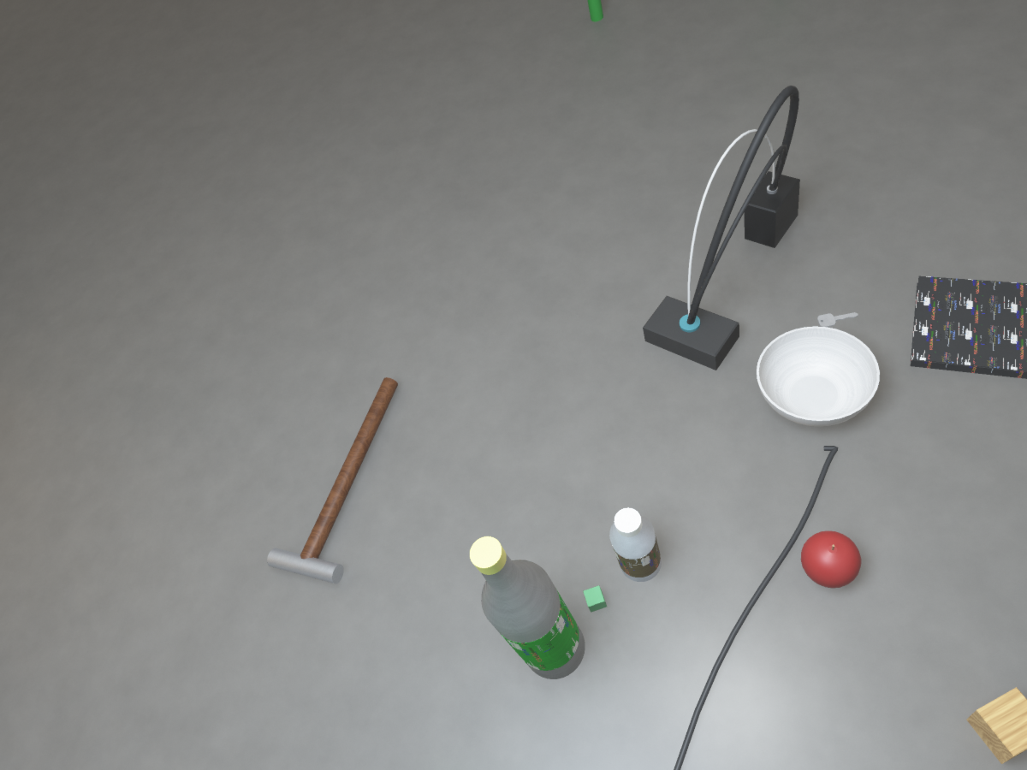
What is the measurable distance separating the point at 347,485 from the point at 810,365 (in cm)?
67.7

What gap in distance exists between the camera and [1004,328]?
1003mm

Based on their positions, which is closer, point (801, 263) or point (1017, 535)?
point (1017, 535)

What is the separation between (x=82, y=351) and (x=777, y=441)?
4.178 ft

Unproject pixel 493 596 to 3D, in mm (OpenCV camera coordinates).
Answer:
(-20, 206, 745)

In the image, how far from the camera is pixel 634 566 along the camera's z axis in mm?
910

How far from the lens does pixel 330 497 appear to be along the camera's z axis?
1108 mm

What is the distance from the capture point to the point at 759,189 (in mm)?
1163

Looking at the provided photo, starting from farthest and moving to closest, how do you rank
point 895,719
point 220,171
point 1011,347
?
point 220,171
point 1011,347
point 895,719

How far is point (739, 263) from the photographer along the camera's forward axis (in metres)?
1.194

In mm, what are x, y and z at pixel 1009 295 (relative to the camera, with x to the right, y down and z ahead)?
(665, -120, 1028)

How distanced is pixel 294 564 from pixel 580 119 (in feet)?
3.214

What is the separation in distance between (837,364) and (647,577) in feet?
1.284

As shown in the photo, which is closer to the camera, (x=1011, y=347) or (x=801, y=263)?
(x=1011, y=347)

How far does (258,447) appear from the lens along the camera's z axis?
48.40 inches

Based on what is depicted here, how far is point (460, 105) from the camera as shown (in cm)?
162.0

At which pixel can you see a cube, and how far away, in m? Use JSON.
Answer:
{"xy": [1003, 725], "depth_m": 0.737}

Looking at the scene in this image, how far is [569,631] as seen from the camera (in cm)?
84.6
